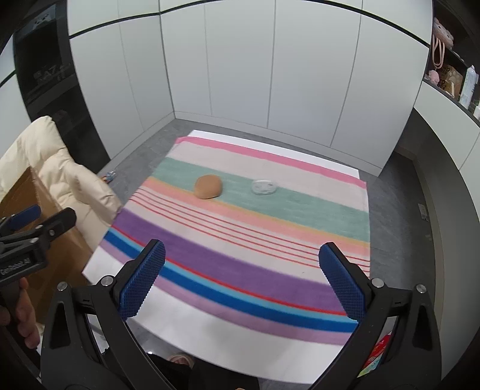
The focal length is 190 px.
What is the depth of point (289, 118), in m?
1.153
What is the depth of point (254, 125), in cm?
131.9
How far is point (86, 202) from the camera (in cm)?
42.6
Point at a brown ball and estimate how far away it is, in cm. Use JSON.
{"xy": [207, 187], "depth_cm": 40.7}
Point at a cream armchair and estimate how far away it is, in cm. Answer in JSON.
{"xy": [85, 195], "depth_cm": 38.2}
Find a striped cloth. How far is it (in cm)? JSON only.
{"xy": [242, 252], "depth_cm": 32.5}
